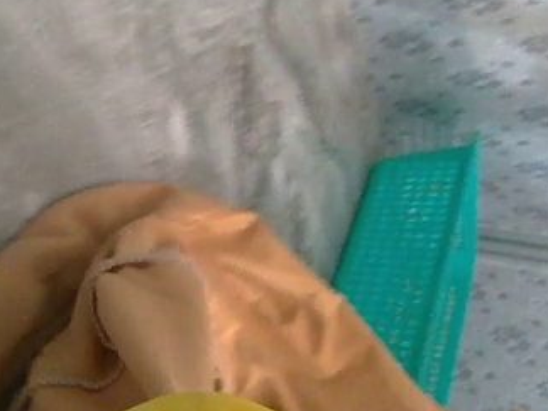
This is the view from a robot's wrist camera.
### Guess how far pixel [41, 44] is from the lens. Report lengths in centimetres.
23.8 centimetres.

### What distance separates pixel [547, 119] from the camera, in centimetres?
It's 73.6 centimetres away.

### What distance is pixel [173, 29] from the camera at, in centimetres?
32.4 centimetres, roughly.

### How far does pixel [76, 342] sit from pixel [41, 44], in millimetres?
Straight line: 110 millimetres.

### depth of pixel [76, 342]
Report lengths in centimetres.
Maybe 21.5 centimetres.

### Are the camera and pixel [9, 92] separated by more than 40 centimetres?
no

